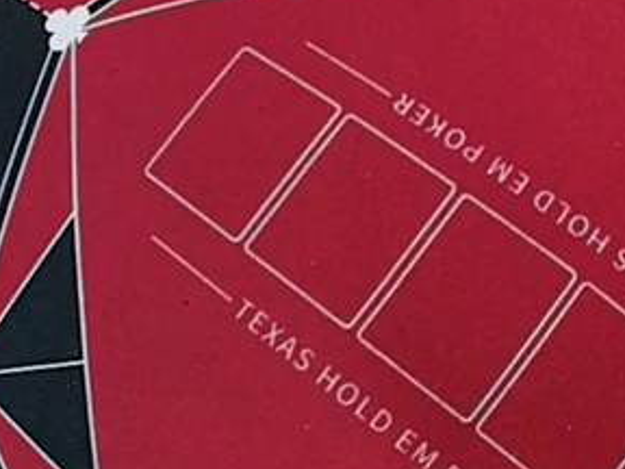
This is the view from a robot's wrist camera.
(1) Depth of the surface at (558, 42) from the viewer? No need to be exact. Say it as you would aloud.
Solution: one hundred eighty-seven millimetres
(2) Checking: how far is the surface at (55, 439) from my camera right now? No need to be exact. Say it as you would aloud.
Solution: one hundred ninety millimetres
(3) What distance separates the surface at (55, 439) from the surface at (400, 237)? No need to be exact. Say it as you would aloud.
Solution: one hundred eight millimetres
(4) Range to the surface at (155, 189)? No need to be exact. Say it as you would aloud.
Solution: two hundred millimetres
